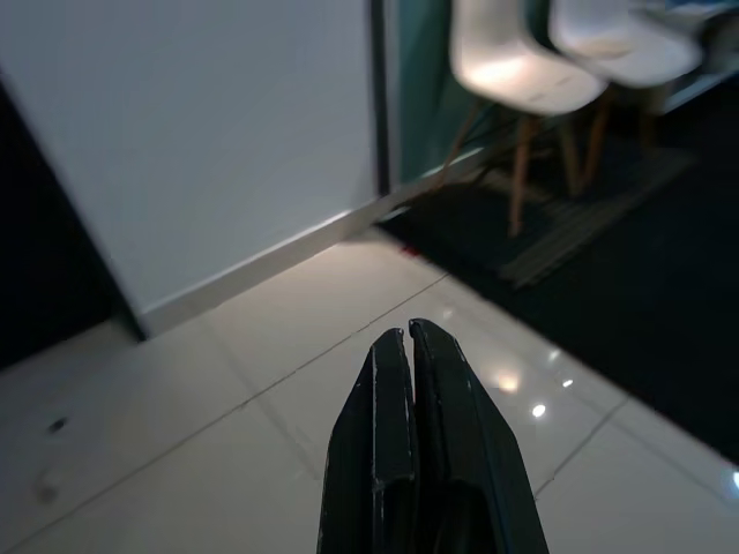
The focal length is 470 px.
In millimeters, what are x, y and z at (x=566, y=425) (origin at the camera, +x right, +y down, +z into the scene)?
(416, 322, 964)

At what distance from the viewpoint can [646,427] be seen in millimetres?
948

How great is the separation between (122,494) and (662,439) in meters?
1.073

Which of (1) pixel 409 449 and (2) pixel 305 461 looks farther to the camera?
(2) pixel 305 461

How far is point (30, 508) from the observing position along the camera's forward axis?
892 millimetres

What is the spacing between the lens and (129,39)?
86.2cm

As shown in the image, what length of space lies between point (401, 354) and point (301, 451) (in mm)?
928

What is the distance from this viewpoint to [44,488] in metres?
0.915

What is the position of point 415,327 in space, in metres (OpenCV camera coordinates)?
(0.010, 0.012, 0.099)

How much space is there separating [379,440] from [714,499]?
42.33 inches

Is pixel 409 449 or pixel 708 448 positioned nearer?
pixel 409 449

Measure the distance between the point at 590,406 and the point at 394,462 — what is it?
3.517ft

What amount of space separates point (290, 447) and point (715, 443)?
2.787ft

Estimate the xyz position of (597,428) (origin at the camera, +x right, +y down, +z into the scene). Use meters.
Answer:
(0.477, 0.326, 0.954)

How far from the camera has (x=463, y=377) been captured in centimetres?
7.7

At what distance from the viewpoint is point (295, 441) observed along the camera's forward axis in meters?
0.961

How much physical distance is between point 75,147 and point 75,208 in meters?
0.126

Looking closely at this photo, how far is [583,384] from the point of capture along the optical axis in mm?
1033

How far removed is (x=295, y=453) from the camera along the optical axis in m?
0.942

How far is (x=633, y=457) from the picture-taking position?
0.906 m
